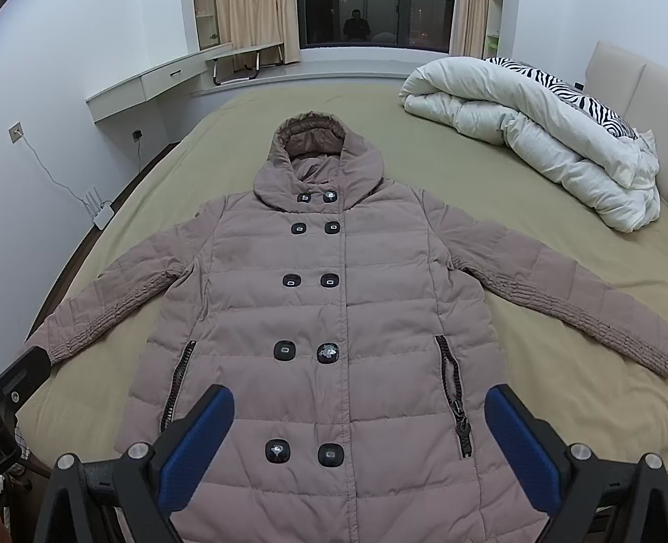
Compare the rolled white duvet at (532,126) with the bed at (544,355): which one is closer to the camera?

The bed.

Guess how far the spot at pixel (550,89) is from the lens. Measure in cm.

69.4 cm.

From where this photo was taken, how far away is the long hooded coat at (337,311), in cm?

38.7 cm.

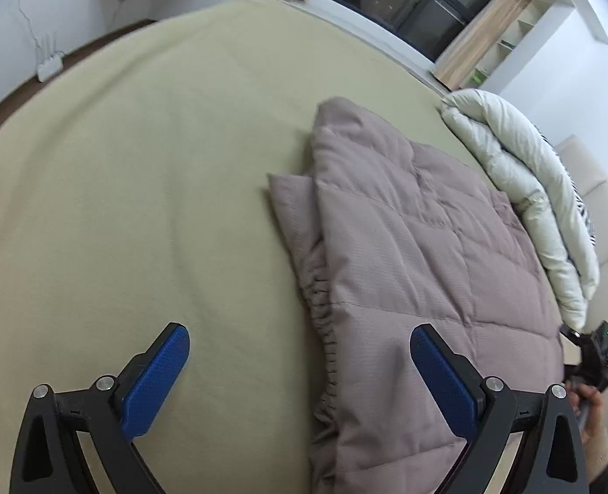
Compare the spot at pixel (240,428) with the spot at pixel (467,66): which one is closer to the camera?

The spot at pixel (240,428).

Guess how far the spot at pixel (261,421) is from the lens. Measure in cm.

13.3 cm.

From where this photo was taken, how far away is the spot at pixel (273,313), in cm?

17.5 cm.

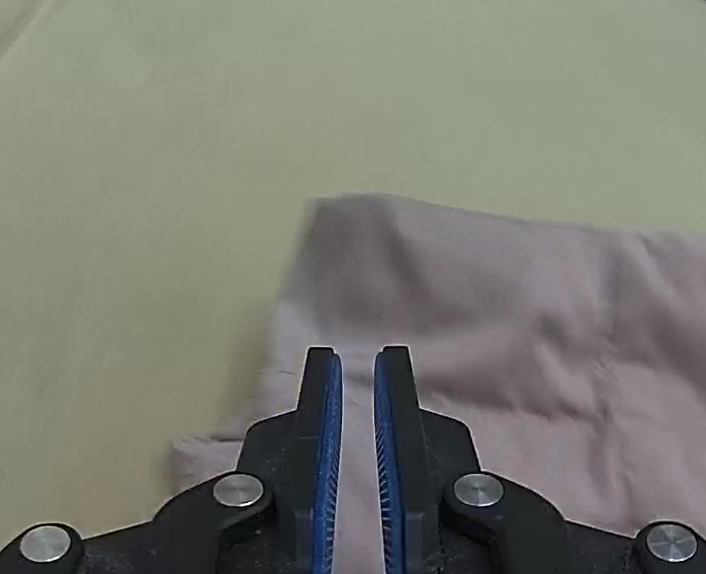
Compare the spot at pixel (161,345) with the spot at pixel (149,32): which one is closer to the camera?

The spot at pixel (161,345).

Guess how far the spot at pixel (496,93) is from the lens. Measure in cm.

55.7 cm.

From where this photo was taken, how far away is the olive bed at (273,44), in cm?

53.1 cm.

